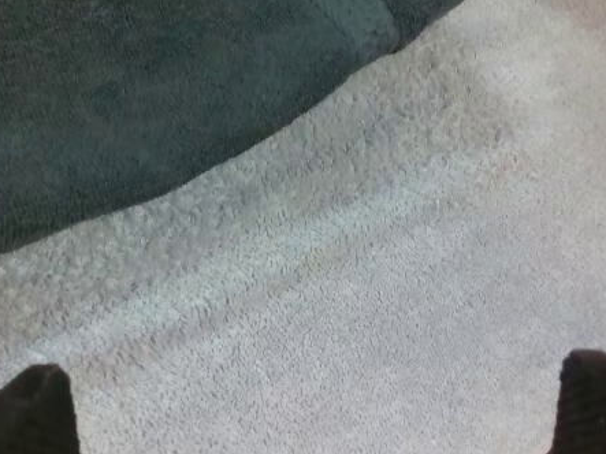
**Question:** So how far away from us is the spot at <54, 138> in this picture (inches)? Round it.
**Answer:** Maybe 12 inches.

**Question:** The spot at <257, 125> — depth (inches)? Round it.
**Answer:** Its depth is about 13 inches.

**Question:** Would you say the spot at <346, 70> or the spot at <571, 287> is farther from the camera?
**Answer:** Probably the spot at <571, 287>.

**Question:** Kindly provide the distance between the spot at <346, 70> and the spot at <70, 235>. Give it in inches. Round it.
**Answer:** Roughly 6 inches in a straight line.

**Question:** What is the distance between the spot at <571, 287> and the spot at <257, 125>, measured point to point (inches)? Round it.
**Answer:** I get 8 inches.

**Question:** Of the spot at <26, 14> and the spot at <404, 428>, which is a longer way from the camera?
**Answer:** The spot at <404, 428> sits farther back.

